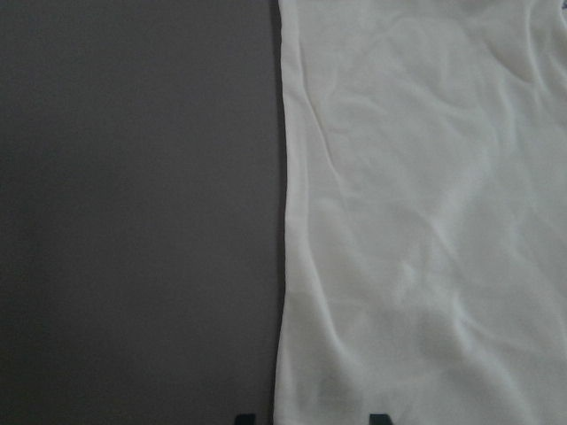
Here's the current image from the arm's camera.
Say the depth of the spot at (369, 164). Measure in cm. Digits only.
18.8
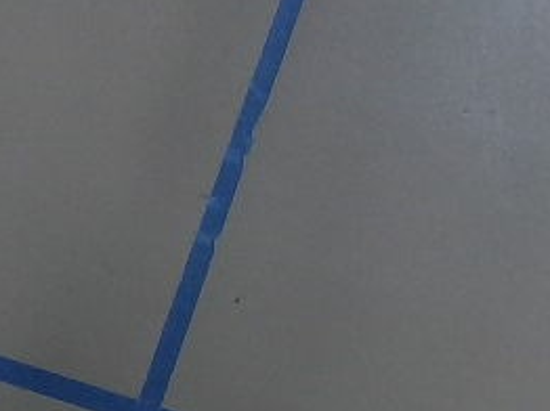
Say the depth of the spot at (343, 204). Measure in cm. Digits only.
41.8
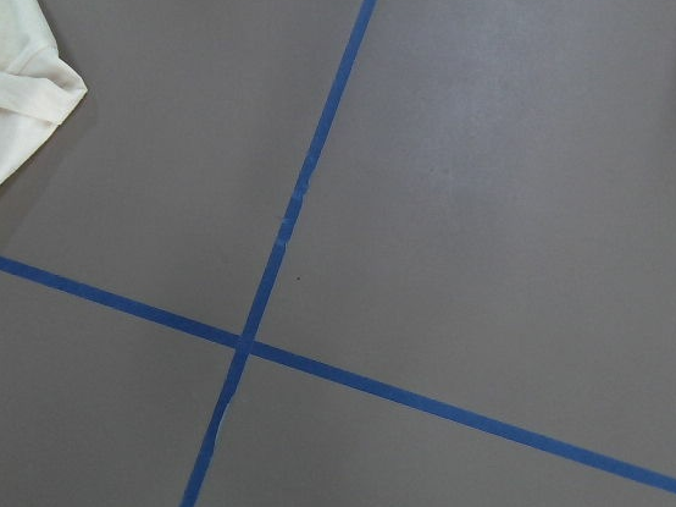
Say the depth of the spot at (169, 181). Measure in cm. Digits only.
42.7
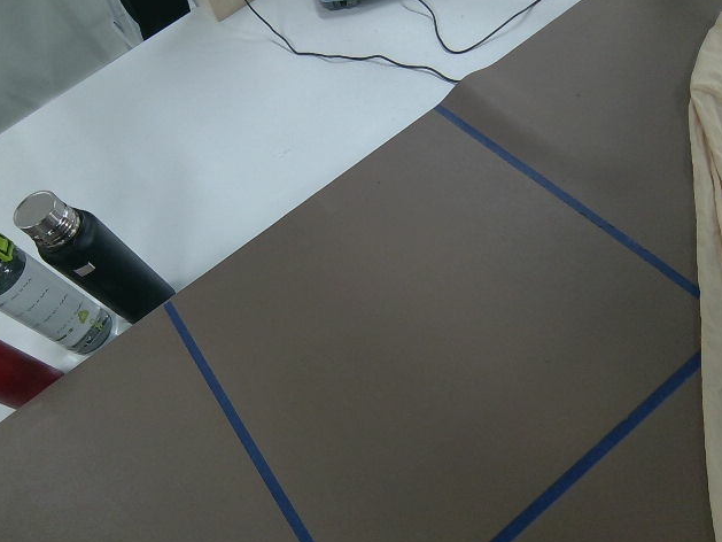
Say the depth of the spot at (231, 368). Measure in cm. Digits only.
54.2
